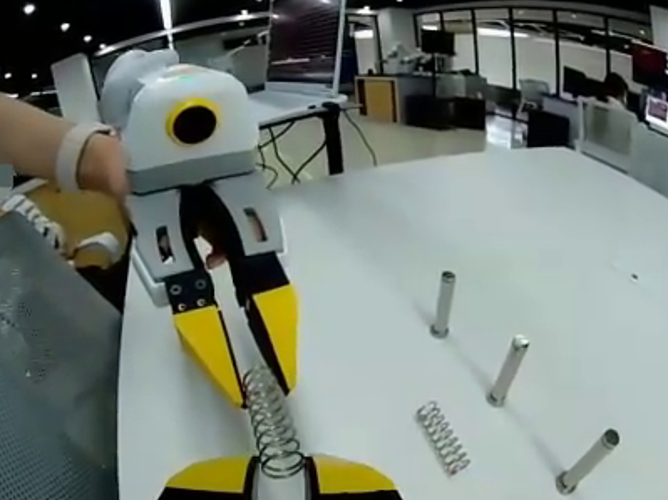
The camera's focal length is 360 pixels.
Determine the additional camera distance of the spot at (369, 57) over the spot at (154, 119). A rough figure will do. 5355 millimeters
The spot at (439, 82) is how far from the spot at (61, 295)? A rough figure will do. 5331 millimeters
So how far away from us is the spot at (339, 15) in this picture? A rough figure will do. 465 millimeters
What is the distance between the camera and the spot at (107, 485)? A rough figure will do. 189 millimeters
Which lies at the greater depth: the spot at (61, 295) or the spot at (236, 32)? The spot at (236, 32)
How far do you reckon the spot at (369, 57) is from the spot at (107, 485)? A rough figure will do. 6434 millimeters
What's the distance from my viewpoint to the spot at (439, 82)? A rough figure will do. 4611 millimeters
